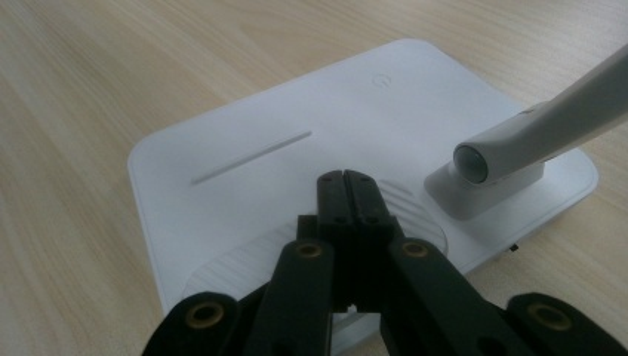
Length of the straight line joining the point at (440, 76) and the point at (128, 279)?
[1] 17.5 cm
[2] 10.1 cm
Answer: 1
Length of the straight line joining the point at (148, 316) and the point at (248, 220)?
[1] 5.2 cm
[2] 3.6 cm
Answer: 1
Length of the straight line joining the point at (190, 86) and the point at (243, 245)?
[1] 4.3 cm
[2] 8.8 cm
[3] 6.2 cm
[4] 12.6 cm
Answer: 4
